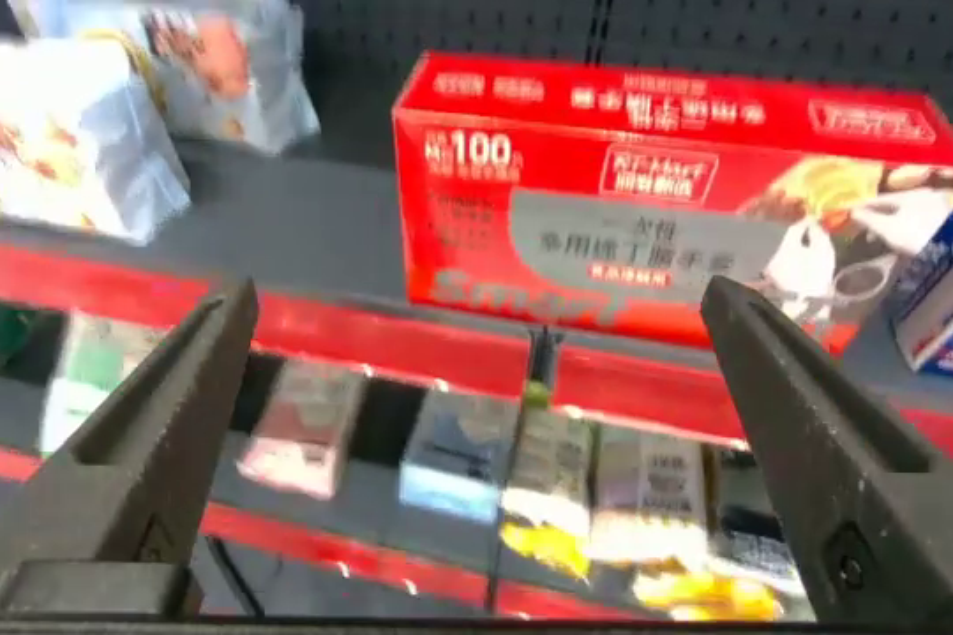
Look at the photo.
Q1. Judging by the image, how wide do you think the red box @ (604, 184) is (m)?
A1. Close to 0.129 metres.

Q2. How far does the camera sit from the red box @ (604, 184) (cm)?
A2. I'd estimate 25.3 centimetres.

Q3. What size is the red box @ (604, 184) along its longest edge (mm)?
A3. close to 227 millimetres

